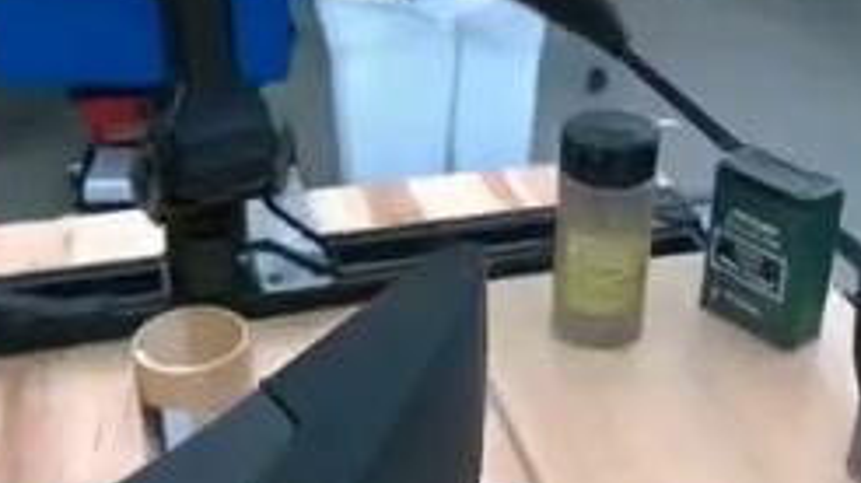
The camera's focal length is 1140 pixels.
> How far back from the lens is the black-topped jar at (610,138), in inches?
Maybe 19.8 inches.
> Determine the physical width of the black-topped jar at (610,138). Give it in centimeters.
Best guess: 4.1 centimeters.
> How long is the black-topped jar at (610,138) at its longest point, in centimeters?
Maybe 11.0 centimeters.
